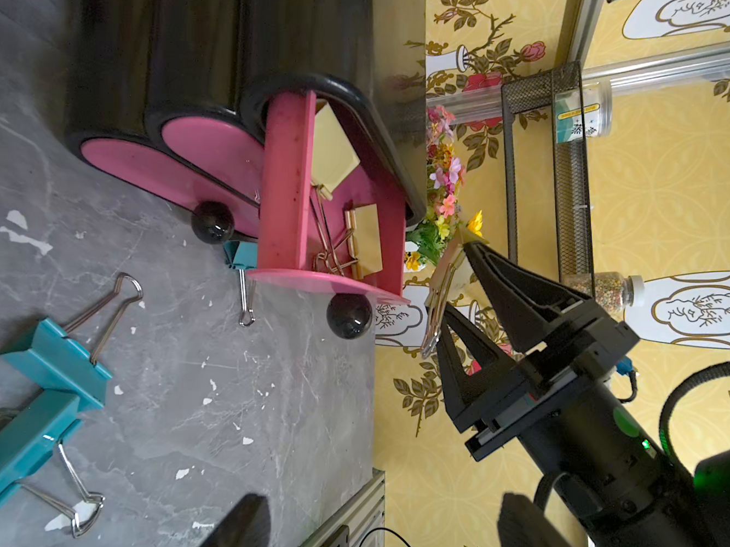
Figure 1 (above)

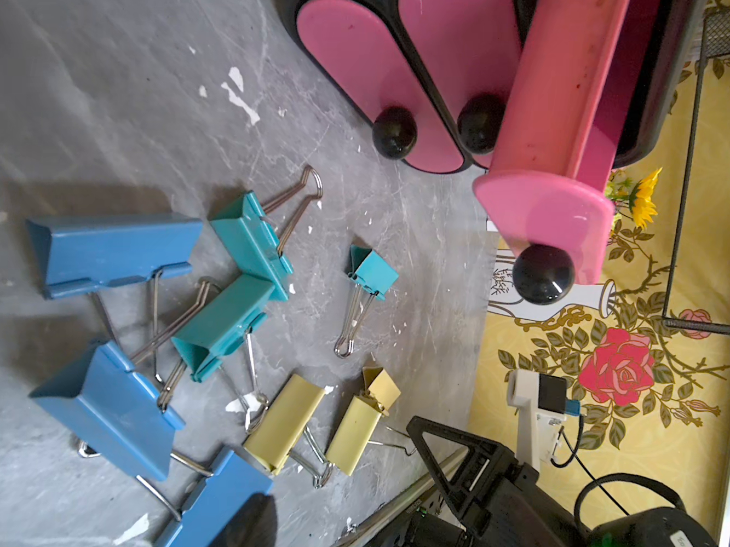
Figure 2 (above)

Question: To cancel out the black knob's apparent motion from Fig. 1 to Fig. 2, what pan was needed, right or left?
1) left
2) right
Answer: 2

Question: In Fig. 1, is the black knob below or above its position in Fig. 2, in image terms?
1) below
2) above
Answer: 1

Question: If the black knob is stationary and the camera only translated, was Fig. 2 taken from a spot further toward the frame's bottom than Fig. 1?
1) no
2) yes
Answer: 2

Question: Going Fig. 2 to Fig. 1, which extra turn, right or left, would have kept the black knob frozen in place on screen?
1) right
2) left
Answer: 2

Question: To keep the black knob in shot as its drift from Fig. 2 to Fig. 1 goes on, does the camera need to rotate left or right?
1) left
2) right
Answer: 1

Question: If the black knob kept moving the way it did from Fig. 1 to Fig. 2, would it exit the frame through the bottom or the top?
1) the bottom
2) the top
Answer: 2

